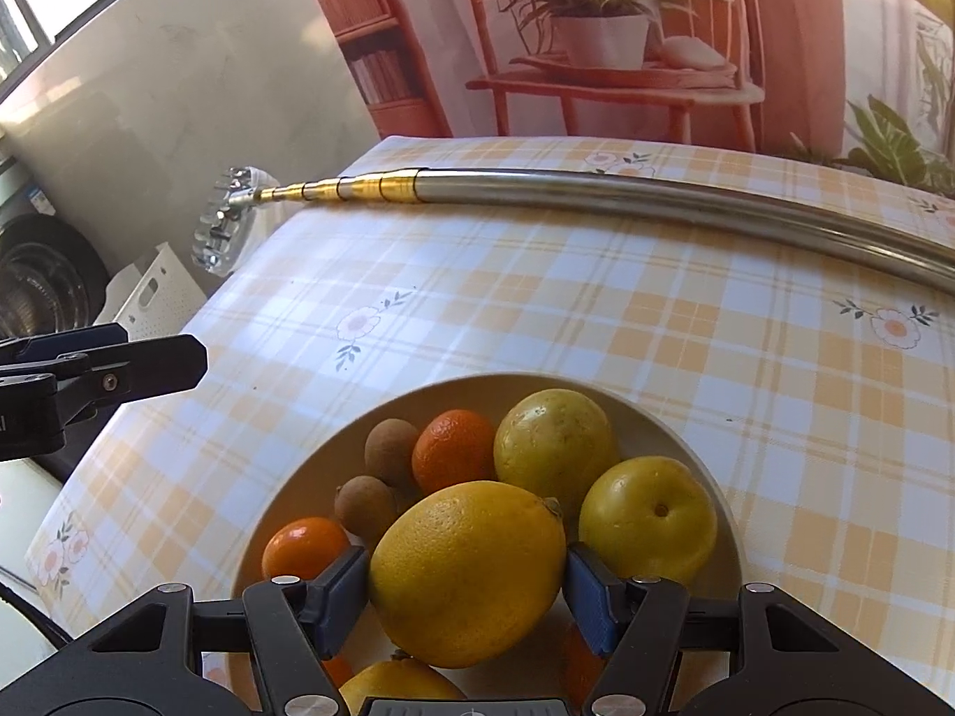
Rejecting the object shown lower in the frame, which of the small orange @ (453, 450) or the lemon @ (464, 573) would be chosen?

the small orange

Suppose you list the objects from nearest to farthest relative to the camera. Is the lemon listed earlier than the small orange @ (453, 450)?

yes

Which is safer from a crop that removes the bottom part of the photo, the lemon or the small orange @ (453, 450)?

the small orange

